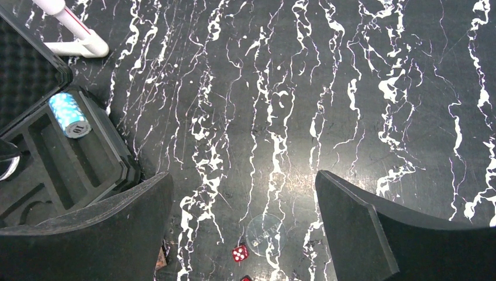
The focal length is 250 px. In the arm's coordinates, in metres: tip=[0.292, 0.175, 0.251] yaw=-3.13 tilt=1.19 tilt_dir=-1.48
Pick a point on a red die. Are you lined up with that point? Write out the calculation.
Red die: pixel (240, 252)
Where the gripper would land, going straight down: (277, 204)
Gap right in the picture ≈ -0.053 m
Gap up in the picture ≈ -0.063 m
Picture right, in the arm's axes = (cos(yaw), sin(yaw)) = (cos(-3.13), sin(-3.13)) = (-1.000, -0.012)
Picture up, in the arm's axes = (-sin(yaw), cos(yaw)) = (0.012, -1.000)
Move = gap right × picture right + gap up × picture up = -0.053 × (-1.000, -0.012) + (-0.063) × (0.012, -1.000) = (0.052, 0.064) m
New position = tip + move = (0.292, 0.175) + (0.052, 0.064) = (0.344, 0.239) m
Distance to move = √(0.052² + 0.064²) = 0.082 m
Lined up (within 0.02 m)? 0.082 ≥ 0.02, so no
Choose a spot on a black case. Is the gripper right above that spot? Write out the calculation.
Black case: pixel (73, 171)
Where the gripper would land, going straight down: (277, 204)
Gap right in the picture ≈ -0.323 m
Gap up in the picture ≈ 0.058 m
Picture right, in the arm's axes = (cos(yaw), sin(yaw)) = (cos(-3.13), sin(-3.13)) = (-1.000, -0.012)
Picture up, in the arm's axes = (-sin(yaw), cos(yaw)) = (0.012, -1.000)
Move = gap right × picture right + gap up × picture up = -0.323 × (-1.000, -0.012) + 0.058 × (0.012, -1.000) = (0.324, -0.054) m
New position = tip + move = (0.292, 0.175) + (0.324, -0.054) = (0.616, 0.121) m
Distance to move = √(0.324² + (-0.054)²) = 0.328 m
Lined up (within 0.02 m)? 0.328 ≥ 0.02, so no
